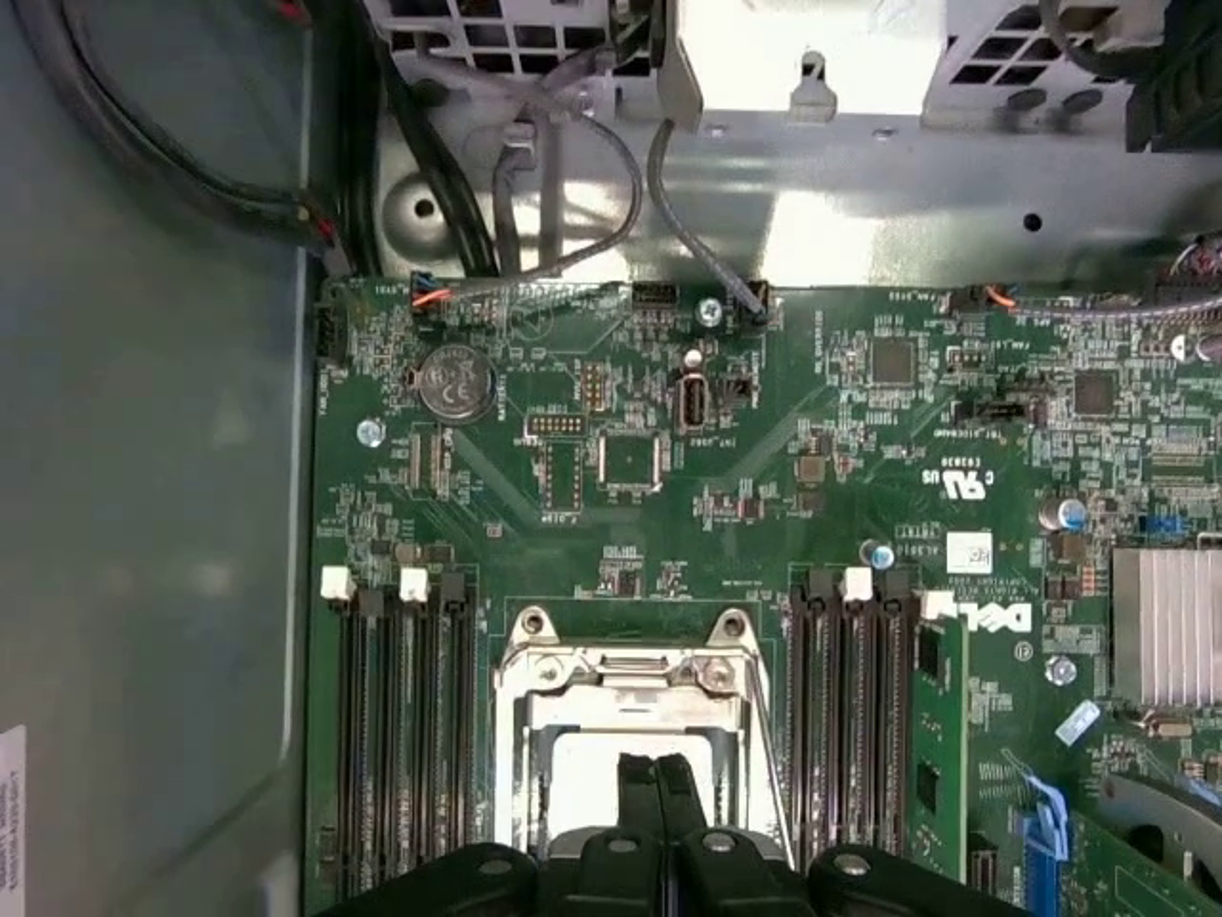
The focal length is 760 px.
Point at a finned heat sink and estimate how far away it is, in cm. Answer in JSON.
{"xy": [1163, 621], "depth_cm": 20.1}
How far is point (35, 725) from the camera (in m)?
0.113
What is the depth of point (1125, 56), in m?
0.186
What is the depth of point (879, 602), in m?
0.201
